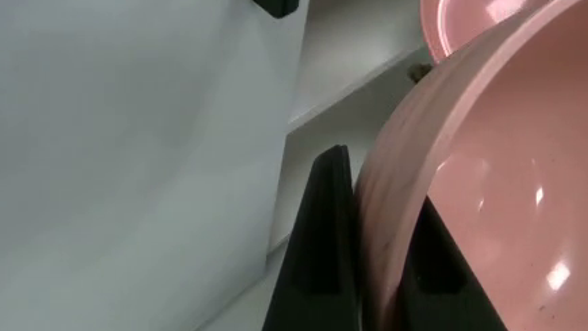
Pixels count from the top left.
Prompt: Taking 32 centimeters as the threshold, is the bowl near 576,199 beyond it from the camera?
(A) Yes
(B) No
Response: B

